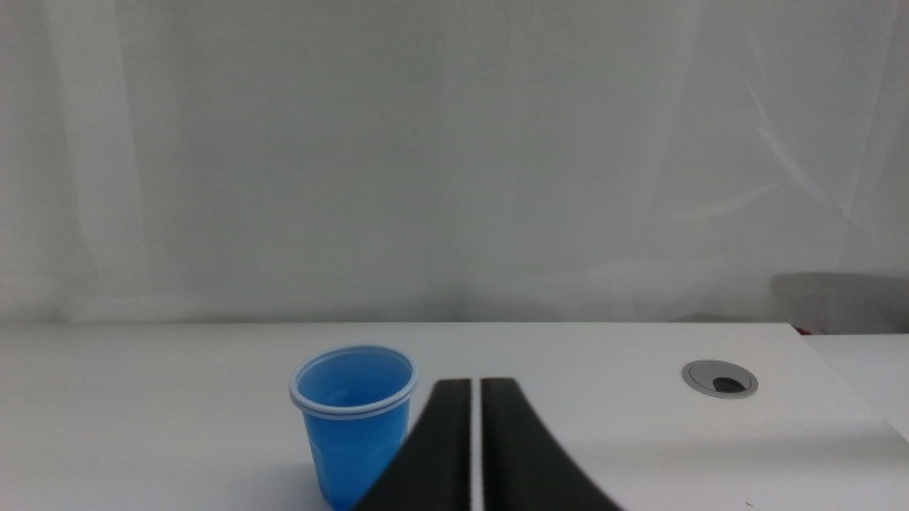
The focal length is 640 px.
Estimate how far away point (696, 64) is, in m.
0.569
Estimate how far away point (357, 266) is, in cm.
60.9
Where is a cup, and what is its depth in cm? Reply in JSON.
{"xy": [352, 420], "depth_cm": 34.2}
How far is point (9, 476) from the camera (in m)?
0.400
